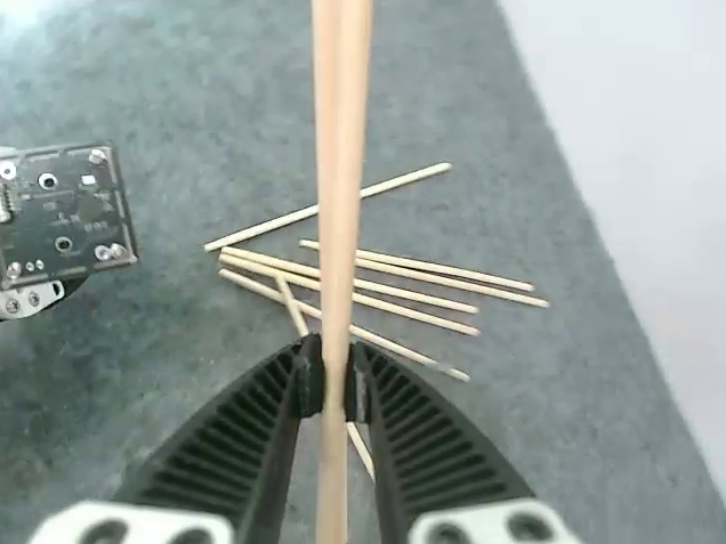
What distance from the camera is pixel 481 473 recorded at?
0.09 meters

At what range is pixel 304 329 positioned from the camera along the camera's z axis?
0.36 meters

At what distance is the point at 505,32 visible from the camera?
1.649 feet

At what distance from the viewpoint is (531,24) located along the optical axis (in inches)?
18.70

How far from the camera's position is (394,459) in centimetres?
9.3

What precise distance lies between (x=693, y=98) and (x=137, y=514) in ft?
1.38

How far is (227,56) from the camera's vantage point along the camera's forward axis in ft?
1.29

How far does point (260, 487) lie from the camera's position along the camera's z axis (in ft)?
0.28

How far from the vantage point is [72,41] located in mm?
344

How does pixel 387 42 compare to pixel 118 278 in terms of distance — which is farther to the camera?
pixel 387 42

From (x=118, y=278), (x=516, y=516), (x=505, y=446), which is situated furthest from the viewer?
(x=505, y=446)

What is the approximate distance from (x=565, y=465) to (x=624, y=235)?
8.00 inches

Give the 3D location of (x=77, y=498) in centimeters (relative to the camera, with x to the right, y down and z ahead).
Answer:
(-15.6, 12.4, 28.1)

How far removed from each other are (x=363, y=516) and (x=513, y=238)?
25.8cm

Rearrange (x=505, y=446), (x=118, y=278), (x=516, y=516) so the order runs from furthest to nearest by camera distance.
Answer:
(x=505, y=446)
(x=118, y=278)
(x=516, y=516)

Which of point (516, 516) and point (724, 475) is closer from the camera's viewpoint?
point (516, 516)

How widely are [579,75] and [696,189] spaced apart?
0.14 m

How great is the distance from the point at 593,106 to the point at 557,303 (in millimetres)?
171

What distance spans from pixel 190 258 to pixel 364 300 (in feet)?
0.41

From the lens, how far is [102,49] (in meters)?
0.35

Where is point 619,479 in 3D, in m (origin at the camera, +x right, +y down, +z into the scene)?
(0.214, 0.173, 0.437)

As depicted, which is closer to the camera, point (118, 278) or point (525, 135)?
point (118, 278)

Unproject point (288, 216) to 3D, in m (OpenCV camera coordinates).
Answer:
(-0.055, -0.041, 0.377)
